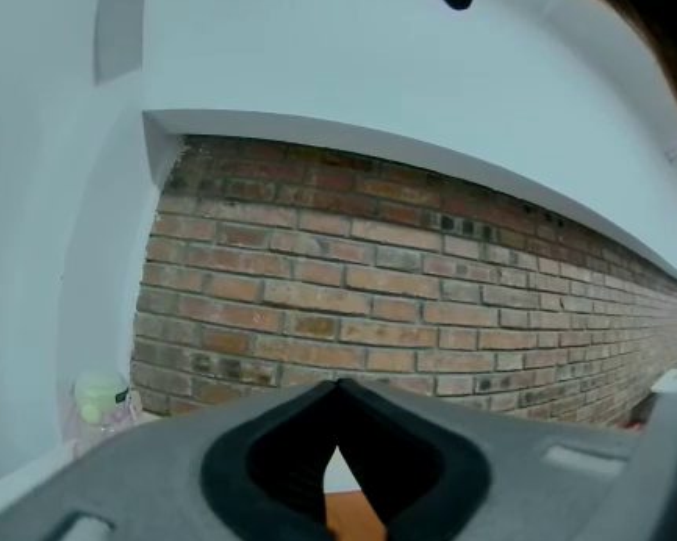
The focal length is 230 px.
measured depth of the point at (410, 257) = 55.3 centimetres
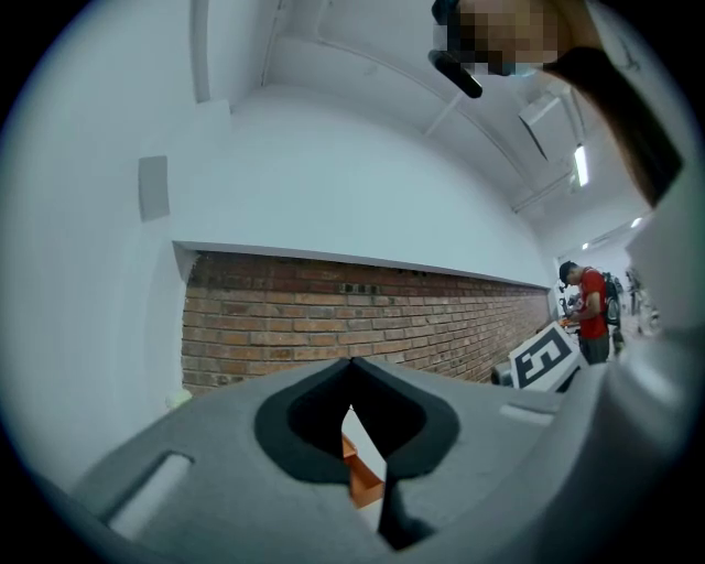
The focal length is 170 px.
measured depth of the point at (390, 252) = 76.4 centimetres
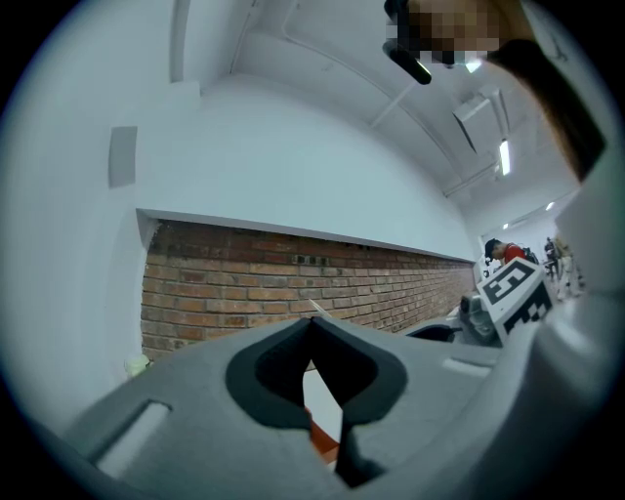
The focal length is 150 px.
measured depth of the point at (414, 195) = 140.6 centimetres
